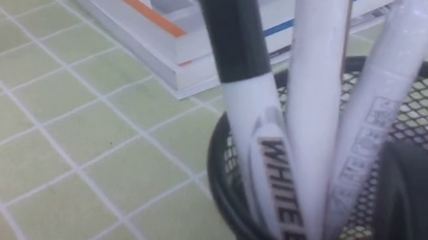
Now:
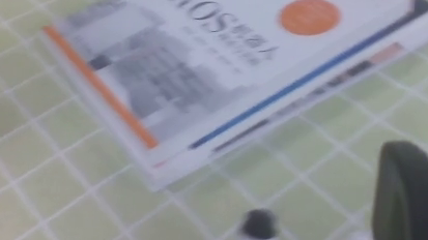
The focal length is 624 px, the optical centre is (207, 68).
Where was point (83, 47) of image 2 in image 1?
out of view
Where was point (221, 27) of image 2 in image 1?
out of view
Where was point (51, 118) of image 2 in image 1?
[58, 38]
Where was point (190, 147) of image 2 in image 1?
hidden
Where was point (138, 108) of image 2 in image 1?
[161, 6]
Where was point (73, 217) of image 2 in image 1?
[77, 121]
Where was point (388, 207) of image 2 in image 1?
on the gripper
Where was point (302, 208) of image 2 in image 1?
hidden
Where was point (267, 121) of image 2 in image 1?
hidden
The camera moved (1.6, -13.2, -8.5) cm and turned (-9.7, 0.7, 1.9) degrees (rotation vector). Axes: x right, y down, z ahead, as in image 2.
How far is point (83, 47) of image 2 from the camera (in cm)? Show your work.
Same point in image 1: out of view, so can't triangulate
Depth by eye ≈ 52.1 cm
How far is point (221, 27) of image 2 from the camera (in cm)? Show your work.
Same point in image 1: out of view, so can't triangulate
Depth by eye ≈ 52.1 cm
